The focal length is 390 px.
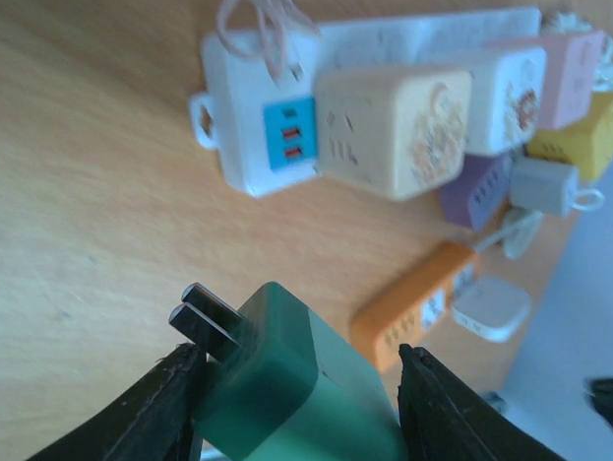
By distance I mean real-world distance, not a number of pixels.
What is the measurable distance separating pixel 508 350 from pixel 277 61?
2.192 feet

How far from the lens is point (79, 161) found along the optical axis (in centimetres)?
16.9

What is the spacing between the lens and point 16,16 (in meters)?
0.14

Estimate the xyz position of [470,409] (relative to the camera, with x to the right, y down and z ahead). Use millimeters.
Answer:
(28, 31, 66)

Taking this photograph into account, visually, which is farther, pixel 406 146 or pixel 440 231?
pixel 440 231

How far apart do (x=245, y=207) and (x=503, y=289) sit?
11.01 inches

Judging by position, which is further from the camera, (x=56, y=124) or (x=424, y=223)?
(x=424, y=223)

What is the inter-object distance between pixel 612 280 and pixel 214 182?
0.74 metres

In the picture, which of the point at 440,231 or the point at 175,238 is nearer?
the point at 175,238

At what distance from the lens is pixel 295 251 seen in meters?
0.27

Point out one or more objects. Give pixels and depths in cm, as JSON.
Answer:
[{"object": "beige cube adapter", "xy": [393, 129], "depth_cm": 16.6}, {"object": "prongs", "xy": [201, 316], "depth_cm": 9.2}, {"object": "plug", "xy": [284, 380], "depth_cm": 7.5}, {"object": "white power strip", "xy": [255, 114], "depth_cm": 18.5}]

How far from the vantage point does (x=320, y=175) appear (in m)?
0.26

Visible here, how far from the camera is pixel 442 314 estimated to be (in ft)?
1.24

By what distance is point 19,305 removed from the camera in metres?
0.17

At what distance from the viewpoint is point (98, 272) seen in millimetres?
189

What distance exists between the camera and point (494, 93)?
209mm

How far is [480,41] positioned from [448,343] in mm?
354

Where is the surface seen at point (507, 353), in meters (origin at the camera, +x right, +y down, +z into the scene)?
(0.345, 0.211, 0.663)
